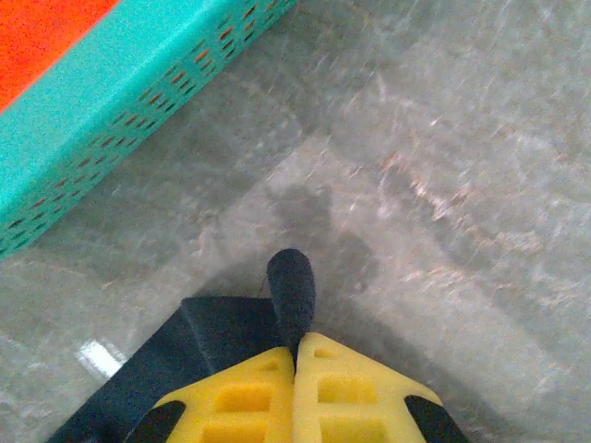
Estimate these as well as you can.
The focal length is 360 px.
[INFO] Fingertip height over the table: 7.6 centimeters
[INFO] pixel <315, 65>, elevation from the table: 0.0 centimeters
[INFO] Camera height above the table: 16.8 centimeters
